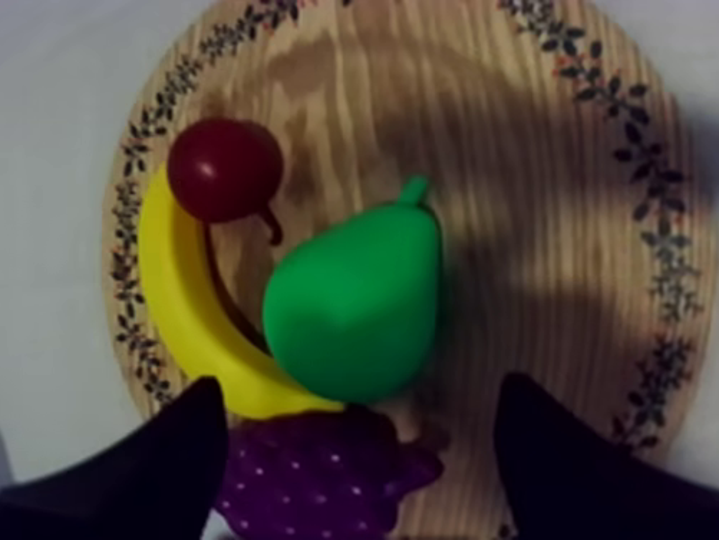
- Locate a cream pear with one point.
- cream pear not found
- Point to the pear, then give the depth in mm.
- x=358, y=309, 190 millimetres
